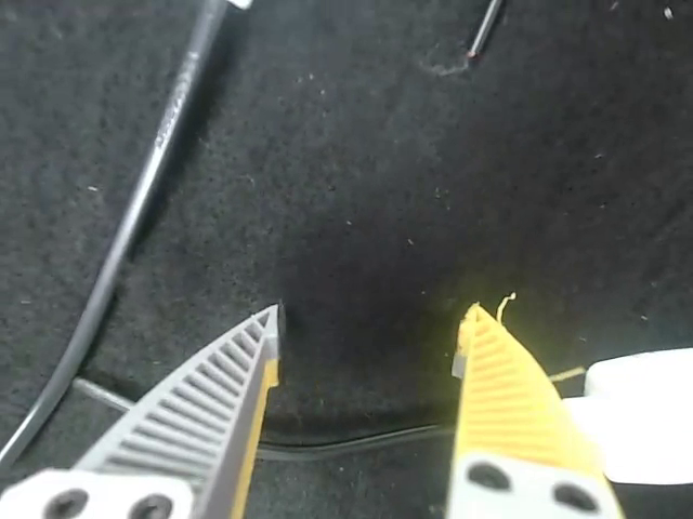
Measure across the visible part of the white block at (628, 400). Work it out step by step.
True size ≈ 3.2 cm
Edge pixels: (628, 356), (628, 483)
Size in pixels = 483 - 356 = 127 px
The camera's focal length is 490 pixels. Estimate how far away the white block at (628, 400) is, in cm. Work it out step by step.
Distance from the camera = focal length × true size / size in pixels = 490 × 3.2 / 127 = 12.3 cm
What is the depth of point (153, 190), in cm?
11.0
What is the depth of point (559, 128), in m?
0.111
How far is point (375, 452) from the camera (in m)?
0.138
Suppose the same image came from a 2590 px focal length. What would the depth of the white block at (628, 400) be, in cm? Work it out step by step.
Distance from the camera = focal length × true size / size in pixels = 2590 × 3.2 / 127 = 65.3 cm
